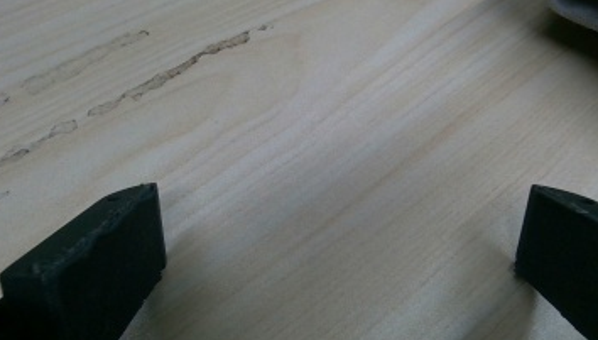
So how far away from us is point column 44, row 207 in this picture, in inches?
4.3in
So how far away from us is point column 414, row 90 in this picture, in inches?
4.9in
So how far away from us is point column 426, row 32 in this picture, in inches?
5.4in
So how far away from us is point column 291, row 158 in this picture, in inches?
4.5in
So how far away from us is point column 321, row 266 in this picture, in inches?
3.9in
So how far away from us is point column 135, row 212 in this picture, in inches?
2.9in
